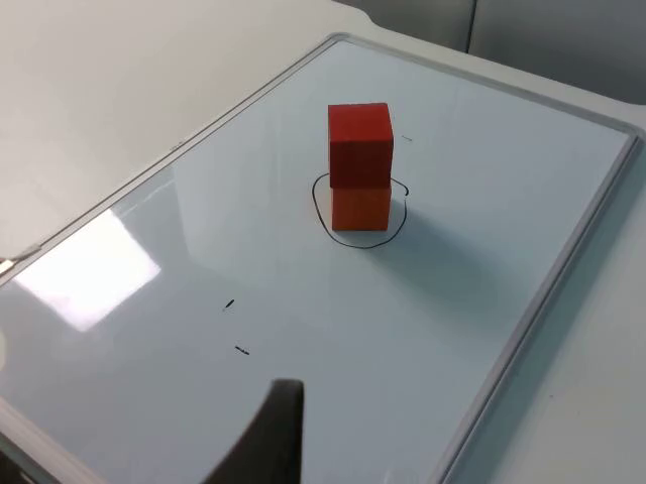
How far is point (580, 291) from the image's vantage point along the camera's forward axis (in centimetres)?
50.5

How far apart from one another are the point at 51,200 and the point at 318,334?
299mm

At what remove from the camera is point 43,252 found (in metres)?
0.537

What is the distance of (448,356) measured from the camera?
0.457 m

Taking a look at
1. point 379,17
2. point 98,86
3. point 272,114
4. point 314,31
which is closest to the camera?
point 272,114

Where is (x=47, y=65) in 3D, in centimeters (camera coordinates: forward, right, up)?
(75.8, -33.4, 23.8)

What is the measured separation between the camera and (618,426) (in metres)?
0.422

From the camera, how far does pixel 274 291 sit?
500 millimetres

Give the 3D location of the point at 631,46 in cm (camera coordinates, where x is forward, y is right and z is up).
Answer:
(70.9, 35.3, 24.4)

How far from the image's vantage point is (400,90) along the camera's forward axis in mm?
705

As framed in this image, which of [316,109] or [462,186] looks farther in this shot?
[316,109]

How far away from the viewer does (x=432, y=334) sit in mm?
470

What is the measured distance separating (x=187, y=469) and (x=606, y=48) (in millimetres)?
656

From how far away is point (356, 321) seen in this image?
1.573 feet

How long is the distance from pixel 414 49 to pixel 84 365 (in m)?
0.546

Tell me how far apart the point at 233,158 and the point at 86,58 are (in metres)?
0.288

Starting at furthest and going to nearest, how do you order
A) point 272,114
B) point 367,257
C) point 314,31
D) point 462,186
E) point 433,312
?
point 314,31, point 272,114, point 462,186, point 367,257, point 433,312

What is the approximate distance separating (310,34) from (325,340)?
48.9 centimetres

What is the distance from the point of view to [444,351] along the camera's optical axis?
46.0 cm

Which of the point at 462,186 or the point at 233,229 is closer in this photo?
the point at 233,229

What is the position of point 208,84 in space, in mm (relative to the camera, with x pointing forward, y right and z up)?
(724, -133, 206)

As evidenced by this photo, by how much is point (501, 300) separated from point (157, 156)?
1.197 ft

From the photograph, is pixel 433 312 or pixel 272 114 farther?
pixel 272 114
